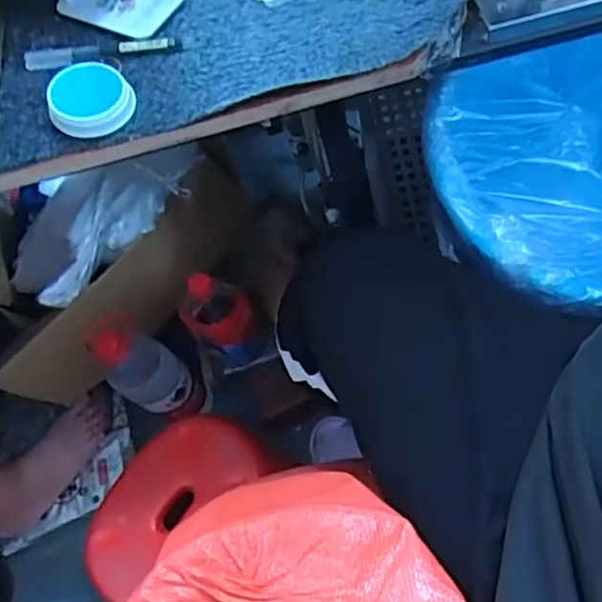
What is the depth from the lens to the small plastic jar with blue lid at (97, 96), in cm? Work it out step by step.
Opposite edges: (45, 99), (137, 100)
Physical span across the line of sight: about 7.3 cm
Apparent span = sqrt((137 - 45)^2 + (100 - 99)^2) = 92 px
Focal length: about 630 px
Depth = focal length * physical span / apparent span = 630 * 7.3 / 92 = 50.0 cm
